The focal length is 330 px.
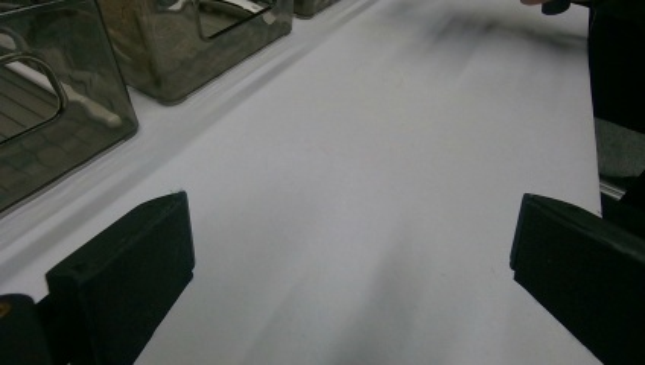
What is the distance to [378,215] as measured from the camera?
0.181 meters

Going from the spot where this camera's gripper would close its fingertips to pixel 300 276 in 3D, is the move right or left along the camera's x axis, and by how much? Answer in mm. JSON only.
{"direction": "left", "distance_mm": 20}

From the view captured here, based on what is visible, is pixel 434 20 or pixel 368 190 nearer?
pixel 368 190

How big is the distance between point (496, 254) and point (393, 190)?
0.064 meters

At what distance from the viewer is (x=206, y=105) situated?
0.733ft

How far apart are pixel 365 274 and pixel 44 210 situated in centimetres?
15.8

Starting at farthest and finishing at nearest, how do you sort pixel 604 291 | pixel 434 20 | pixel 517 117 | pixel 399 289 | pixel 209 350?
pixel 434 20 > pixel 517 117 > pixel 399 289 > pixel 209 350 > pixel 604 291

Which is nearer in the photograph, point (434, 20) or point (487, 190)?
point (487, 190)

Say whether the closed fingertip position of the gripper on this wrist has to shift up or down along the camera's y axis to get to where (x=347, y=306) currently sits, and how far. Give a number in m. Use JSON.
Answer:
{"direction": "down", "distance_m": 0.047}

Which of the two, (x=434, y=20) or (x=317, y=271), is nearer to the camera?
(x=317, y=271)

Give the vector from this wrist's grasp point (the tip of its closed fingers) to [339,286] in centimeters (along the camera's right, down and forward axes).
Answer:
(-0.2, 4.0, 3.8)

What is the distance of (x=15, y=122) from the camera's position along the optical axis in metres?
0.185

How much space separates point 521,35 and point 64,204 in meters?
0.439

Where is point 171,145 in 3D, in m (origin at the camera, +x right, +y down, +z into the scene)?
(-0.090, -0.022, 0.196)

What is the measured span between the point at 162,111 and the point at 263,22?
0.108 m

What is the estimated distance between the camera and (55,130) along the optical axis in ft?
0.507

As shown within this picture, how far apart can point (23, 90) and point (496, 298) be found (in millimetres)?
294

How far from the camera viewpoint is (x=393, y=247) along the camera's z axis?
0.169 meters

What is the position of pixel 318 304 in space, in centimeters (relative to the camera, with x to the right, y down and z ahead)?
(-0.2, 5.4, 14.5)

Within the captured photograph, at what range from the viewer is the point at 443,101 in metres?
0.261

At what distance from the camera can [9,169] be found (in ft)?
0.476

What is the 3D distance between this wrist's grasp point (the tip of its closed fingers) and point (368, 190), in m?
0.080

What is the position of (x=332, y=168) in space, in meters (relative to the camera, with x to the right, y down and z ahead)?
(0.006, -0.009, 0.200)

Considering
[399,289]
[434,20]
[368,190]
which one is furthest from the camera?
[434,20]

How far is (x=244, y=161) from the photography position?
7.65 inches

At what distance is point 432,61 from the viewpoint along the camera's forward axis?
30.2 centimetres

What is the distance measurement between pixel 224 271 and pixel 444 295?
10.3cm
